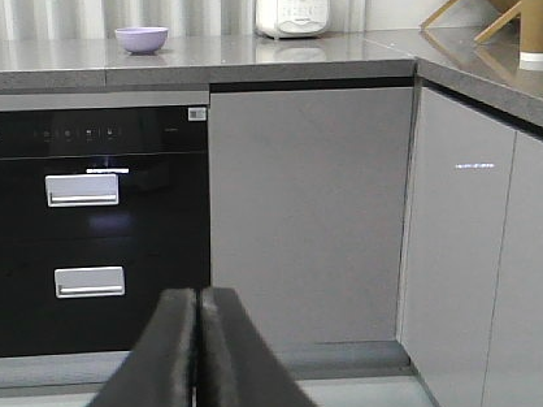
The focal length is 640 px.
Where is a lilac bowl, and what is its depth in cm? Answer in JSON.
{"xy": [140, 39], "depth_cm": 162.7}
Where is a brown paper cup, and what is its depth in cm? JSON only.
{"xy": [542, 7], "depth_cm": 124.9}
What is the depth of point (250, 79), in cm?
141.0
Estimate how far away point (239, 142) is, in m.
1.449
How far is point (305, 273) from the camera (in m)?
1.612
